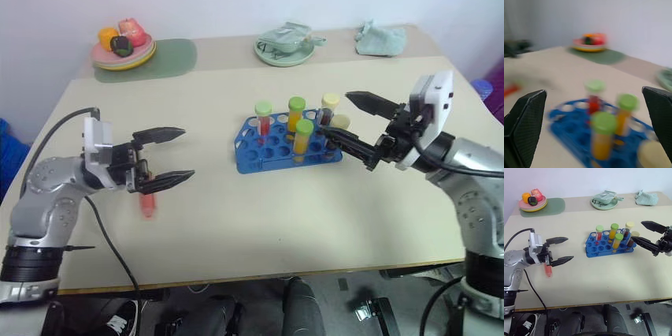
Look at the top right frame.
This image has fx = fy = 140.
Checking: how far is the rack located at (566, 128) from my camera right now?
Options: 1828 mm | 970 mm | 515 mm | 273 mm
273 mm
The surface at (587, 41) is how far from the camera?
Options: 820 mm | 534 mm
820 mm
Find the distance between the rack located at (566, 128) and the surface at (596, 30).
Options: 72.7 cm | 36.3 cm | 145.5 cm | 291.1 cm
72.7 cm
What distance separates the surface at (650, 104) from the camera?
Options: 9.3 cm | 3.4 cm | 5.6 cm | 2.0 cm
9.3 cm
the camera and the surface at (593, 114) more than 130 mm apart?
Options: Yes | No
Yes
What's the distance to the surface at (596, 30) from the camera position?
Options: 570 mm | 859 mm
859 mm
